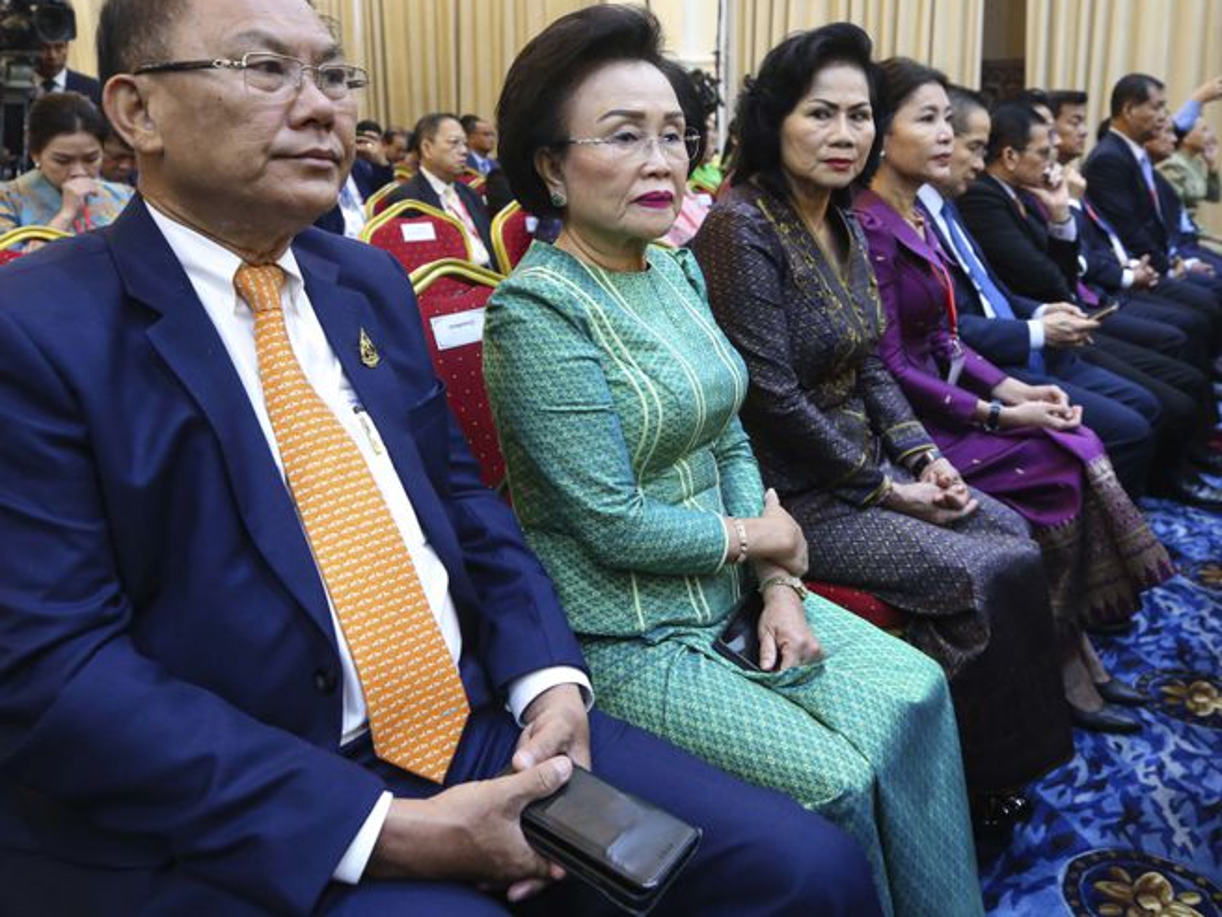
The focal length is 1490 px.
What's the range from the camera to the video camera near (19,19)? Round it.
Somewhere near 4.9 metres.
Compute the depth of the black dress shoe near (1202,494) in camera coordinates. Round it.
3.4 metres from the camera.
